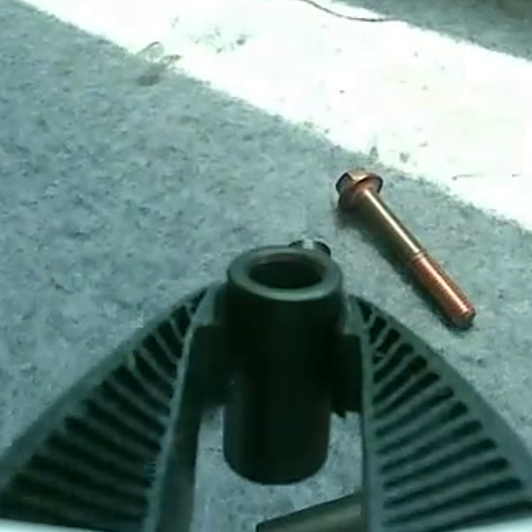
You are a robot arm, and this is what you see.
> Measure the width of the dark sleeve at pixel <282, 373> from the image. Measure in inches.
0.7
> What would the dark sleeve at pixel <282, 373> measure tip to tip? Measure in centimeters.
3.9
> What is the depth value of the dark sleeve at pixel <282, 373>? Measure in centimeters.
11.4
